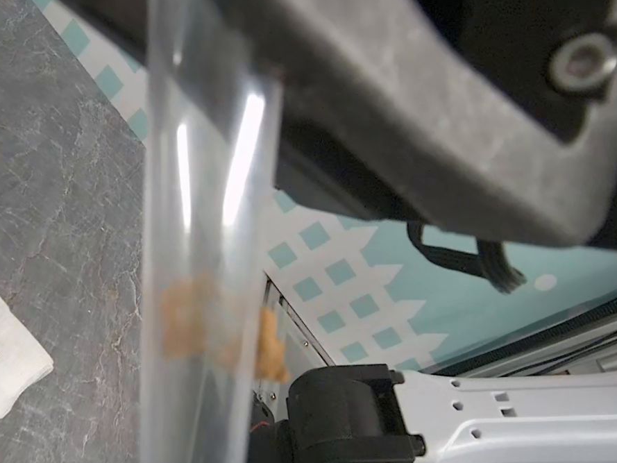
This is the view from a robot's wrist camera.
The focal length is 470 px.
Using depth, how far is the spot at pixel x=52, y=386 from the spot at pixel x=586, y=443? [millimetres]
357 millimeters
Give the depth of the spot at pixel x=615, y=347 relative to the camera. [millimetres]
647 millimeters
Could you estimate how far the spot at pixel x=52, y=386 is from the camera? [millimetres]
259 millimeters
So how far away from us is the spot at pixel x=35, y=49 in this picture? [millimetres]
427 millimeters
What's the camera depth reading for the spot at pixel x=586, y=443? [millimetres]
362 millimeters
